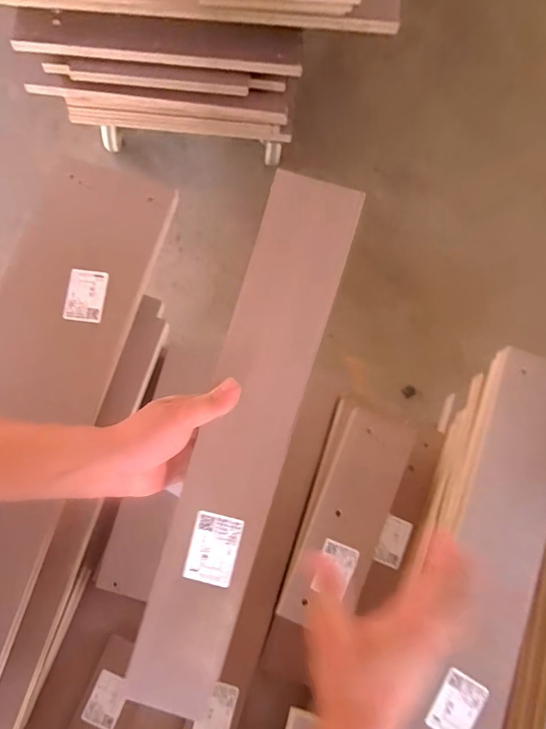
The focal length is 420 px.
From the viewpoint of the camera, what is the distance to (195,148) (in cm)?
169.8

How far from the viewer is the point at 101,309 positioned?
470mm

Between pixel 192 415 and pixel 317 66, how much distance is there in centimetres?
184.9

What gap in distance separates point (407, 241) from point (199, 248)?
0.766m

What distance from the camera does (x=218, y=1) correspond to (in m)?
1.091

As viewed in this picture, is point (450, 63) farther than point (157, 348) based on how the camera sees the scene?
Yes

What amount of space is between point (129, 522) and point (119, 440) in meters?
0.171

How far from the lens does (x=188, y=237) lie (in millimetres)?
1653

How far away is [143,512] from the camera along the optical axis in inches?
17.15

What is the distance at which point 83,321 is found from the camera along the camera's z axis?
0.461 meters

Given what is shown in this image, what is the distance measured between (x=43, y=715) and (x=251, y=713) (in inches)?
10.08

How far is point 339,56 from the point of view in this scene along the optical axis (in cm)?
189.1

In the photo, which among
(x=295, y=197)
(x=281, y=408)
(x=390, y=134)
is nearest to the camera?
(x=281, y=408)

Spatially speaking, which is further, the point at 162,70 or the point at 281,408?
the point at 162,70

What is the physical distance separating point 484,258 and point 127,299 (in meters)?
1.546

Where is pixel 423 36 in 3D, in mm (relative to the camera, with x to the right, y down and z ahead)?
(486, -1087, 1933)

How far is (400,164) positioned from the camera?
1832 millimetres

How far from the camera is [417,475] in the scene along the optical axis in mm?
555

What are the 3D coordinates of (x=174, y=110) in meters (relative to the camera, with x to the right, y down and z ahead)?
(-0.288, -0.648, 1.305)

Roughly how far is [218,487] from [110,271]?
28.6 cm

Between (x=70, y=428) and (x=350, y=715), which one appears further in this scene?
(x=70, y=428)

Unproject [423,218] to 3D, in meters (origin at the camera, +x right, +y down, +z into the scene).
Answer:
(0.514, -0.471, 1.810)

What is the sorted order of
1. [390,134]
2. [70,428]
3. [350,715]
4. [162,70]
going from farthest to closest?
[390,134], [162,70], [70,428], [350,715]
